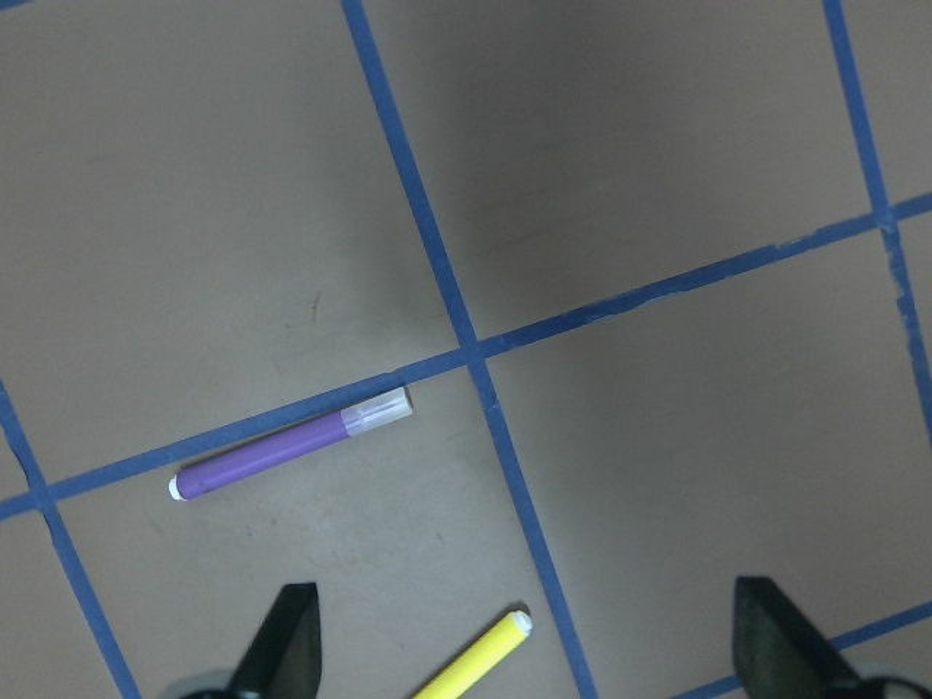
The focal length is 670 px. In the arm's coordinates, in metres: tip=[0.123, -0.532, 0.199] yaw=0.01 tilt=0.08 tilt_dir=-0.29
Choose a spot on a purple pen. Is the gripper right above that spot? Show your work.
Purple pen: pixel (306, 437)
Spot straight below the gripper: (463, 411)
Gap right in the picture ≈ -0.081 m
Gap up in the picture ≈ -0.010 m
Picture right, in the arm's axes = (cos(yaw), sin(yaw)) = (cos(0.01), sin(0.01)) = (1.000, 0.010)
Picture up, in the arm's axes = (-sin(yaw), cos(yaw)) = (-0.010, 1.000)
Move = gap right × picture right + gap up × picture up = -0.081 × (1.000, 0.010) + (-0.010) × (-0.010, 1.000) = (-0.081, -0.011) m
New position = tip + move = (0.123, -0.532) + (-0.081, -0.011) = (0.042, -0.543) m
Length of the move = √((-0.081)² + (-0.011)²) = 0.082 m
Lined up (within 0.02 m)? 0.082 ≥ 0.02, so no
